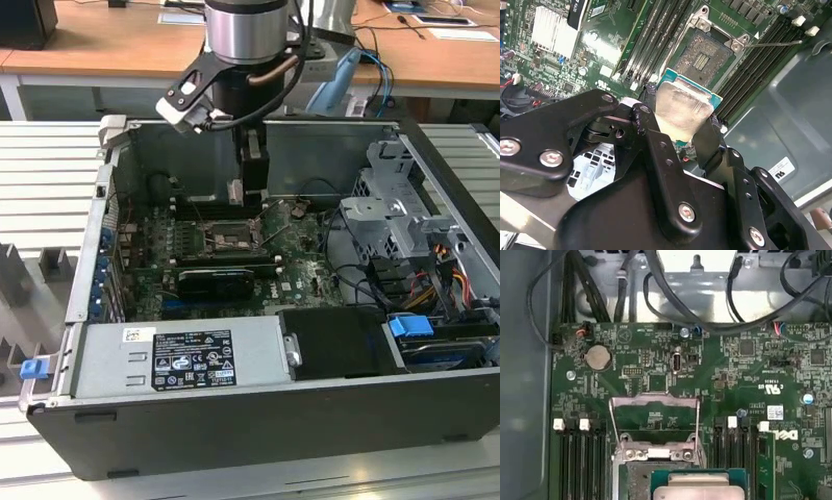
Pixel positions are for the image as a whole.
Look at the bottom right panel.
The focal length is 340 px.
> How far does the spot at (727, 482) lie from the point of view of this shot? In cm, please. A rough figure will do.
16 cm
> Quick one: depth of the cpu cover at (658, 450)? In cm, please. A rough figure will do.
26 cm
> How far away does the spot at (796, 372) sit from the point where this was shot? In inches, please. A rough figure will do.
11 in
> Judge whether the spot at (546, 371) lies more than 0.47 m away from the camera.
no
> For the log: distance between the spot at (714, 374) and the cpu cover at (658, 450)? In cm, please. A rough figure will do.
8 cm
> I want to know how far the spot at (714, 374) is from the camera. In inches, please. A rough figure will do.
11 in
